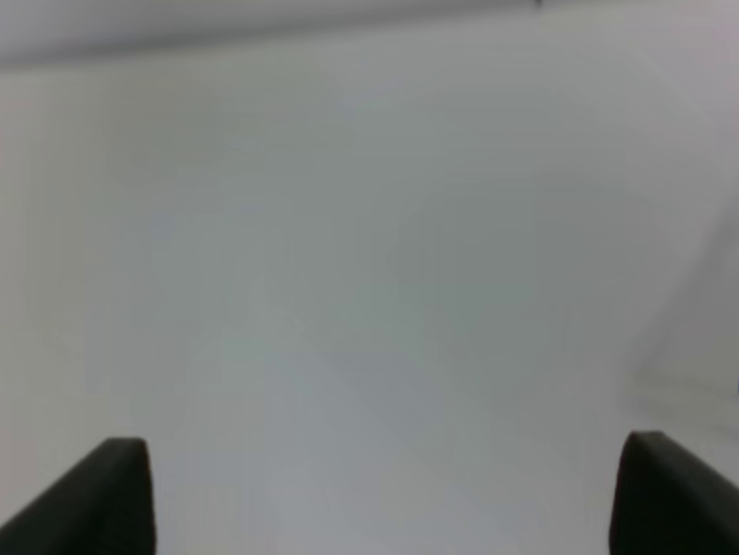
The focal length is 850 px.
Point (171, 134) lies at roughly 586 mm from the camera.
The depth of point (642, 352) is 468 mm.
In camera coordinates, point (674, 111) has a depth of 545 mm.
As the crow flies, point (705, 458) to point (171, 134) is 390 mm.
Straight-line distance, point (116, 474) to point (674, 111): 509 mm.
